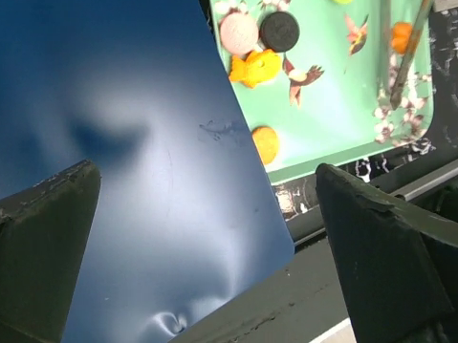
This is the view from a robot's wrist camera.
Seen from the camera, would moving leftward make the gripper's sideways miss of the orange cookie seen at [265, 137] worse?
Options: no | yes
yes
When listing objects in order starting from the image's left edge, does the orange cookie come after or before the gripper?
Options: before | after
after
